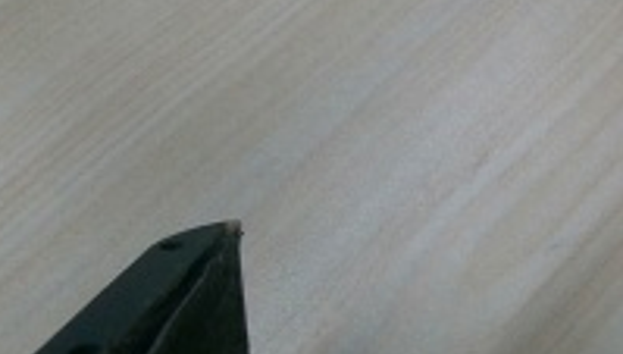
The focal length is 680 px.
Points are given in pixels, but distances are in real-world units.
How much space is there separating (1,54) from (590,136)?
132mm

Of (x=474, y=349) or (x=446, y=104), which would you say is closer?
(x=474, y=349)

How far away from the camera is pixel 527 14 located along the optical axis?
0.505 feet

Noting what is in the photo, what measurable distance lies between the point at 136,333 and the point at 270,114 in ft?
0.276

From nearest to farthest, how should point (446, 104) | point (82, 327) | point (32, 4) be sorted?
point (82, 327) → point (446, 104) → point (32, 4)

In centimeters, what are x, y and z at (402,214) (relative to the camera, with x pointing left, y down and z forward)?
(-1.9, 0.8, 13.7)

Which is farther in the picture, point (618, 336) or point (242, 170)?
point (242, 170)

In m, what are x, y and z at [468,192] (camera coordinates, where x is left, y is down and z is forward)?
(-0.032, 0.003, 0.137)

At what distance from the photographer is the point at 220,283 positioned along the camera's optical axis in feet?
0.304

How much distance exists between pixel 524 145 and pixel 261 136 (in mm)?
56

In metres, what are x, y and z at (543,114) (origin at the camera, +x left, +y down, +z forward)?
(-0.050, -0.014, 0.142)

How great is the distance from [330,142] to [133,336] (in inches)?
3.17

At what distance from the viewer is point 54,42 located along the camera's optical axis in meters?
0.169

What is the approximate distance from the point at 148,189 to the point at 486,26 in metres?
0.082

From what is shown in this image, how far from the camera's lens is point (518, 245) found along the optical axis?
0.130m

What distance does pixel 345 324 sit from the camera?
129 millimetres

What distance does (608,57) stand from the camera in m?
0.146

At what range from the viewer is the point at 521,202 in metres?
0.134

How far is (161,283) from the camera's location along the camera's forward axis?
3.27 inches

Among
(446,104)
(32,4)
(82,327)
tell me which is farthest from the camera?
(32,4)

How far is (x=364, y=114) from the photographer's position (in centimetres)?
14.9

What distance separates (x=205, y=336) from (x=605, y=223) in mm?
84

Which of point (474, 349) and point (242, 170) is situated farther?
point (242, 170)
